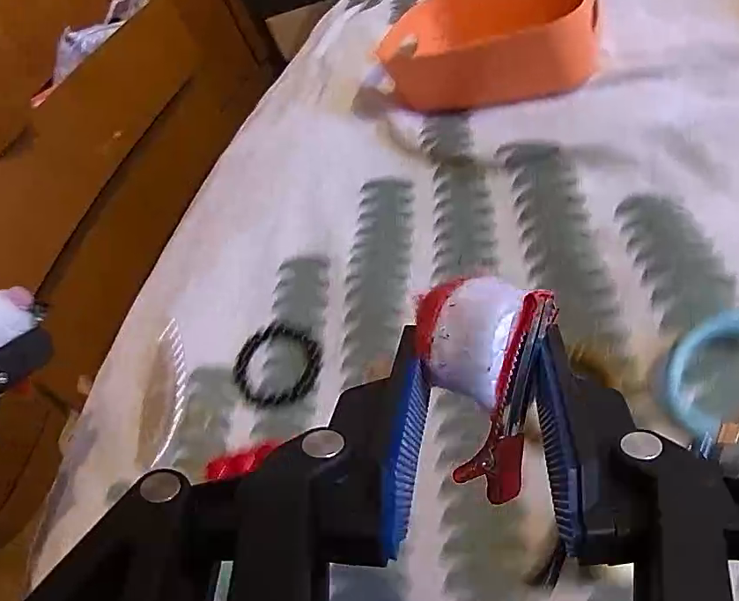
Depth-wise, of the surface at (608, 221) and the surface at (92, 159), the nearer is the surface at (608, 221).
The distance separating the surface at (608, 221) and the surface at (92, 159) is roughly 0.97 metres.
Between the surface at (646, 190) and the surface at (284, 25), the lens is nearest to the surface at (646, 190).
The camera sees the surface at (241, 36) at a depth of 1.58 metres.
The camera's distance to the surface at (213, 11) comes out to 1.45 metres.
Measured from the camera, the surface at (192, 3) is 1.36 metres away.
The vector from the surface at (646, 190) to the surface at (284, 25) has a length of 1.54 metres.
